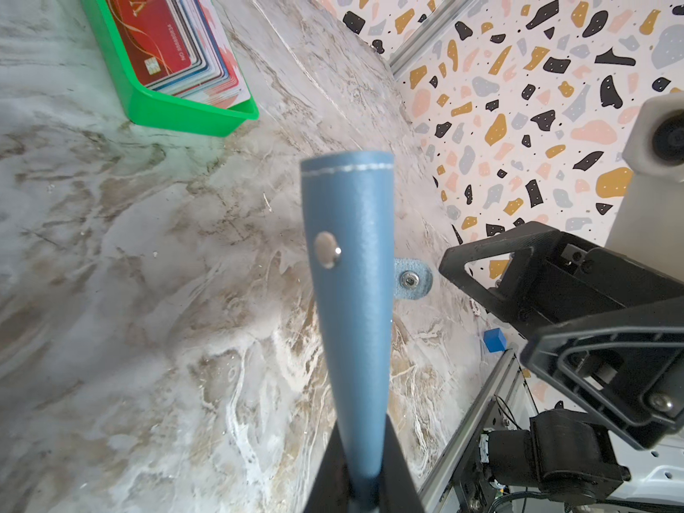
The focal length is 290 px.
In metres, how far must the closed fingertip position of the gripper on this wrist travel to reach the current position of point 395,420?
0.241

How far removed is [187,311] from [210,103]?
16.7 centimetres

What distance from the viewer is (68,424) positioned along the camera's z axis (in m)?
0.147

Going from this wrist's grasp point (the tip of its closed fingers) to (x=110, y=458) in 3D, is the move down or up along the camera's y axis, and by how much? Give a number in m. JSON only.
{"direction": "down", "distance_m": 0.042}

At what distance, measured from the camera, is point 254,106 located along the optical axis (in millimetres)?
261

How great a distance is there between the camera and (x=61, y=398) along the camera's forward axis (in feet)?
0.488

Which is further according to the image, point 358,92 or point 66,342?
point 358,92

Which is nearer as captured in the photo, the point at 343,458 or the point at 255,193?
the point at 343,458

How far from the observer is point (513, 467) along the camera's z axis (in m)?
0.347

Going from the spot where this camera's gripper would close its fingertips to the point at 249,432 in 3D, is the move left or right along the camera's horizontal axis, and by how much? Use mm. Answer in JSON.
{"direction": "left", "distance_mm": 70}

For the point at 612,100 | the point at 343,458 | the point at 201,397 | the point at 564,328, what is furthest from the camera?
the point at 612,100

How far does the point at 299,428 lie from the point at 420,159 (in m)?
0.578

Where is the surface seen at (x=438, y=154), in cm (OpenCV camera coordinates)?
(24.9, -24.5, 73.1)

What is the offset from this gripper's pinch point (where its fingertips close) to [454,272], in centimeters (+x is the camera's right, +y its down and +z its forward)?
(6.1, -4.4, 7.6)

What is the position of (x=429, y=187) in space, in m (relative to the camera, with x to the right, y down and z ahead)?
(0.194, -0.141, 0.625)

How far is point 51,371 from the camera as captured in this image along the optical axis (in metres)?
0.150

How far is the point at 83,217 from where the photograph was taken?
18.3 cm

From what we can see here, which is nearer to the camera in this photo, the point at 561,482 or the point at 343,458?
the point at 343,458

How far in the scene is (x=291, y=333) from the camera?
0.250m

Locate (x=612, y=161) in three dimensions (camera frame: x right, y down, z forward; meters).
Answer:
(0.520, -0.171, 0.523)

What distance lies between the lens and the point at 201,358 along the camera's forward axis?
0.197 metres

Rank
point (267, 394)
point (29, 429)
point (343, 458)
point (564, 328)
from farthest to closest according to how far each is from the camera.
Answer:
point (267, 394) > point (29, 429) > point (564, 328) > point (343, 458)

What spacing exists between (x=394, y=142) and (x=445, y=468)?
0.511m

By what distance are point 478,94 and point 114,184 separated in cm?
72.8

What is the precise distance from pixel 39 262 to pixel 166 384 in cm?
8.9

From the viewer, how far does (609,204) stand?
530mm

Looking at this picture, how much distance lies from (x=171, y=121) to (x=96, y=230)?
0.096 m
